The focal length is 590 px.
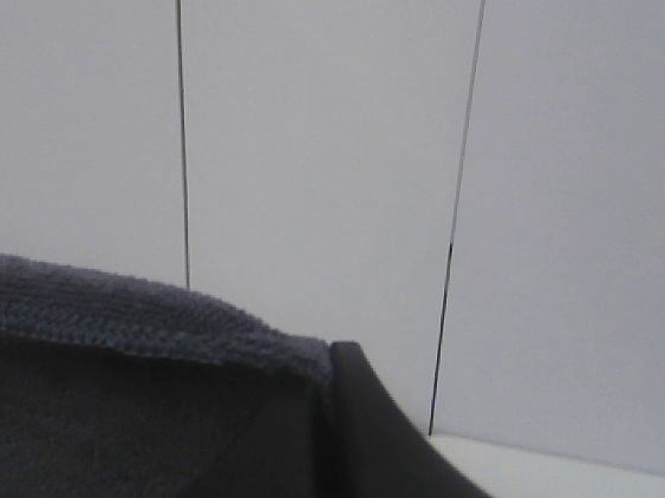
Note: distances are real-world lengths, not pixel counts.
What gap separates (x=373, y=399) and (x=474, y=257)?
28.54 inches

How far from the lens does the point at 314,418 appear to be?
92 millimetres

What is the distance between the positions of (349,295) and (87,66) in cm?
49.7

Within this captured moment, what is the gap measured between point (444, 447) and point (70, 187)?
2.273 ft

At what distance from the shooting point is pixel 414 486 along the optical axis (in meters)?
0.071

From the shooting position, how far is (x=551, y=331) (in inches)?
31.74

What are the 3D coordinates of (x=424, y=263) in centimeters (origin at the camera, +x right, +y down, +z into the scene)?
(12.7, 2.0, 81.7)

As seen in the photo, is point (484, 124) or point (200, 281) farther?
point (200, 281)

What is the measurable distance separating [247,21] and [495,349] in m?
0.556

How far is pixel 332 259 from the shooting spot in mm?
852

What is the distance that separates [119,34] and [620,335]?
78.1 cm

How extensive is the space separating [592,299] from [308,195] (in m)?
0.396

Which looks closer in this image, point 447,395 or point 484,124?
point 484,124

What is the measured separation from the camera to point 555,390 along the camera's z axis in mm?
839

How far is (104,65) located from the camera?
2.720 ft

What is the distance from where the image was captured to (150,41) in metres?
0.799

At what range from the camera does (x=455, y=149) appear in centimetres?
74.8

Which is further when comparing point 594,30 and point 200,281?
point 200,281

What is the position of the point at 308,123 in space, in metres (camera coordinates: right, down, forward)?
(-0.032, -0.168, 0.785)

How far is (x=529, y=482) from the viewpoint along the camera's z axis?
32.43 inches

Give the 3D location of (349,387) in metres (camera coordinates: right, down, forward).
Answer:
(0.003, 0.023, 0.098)
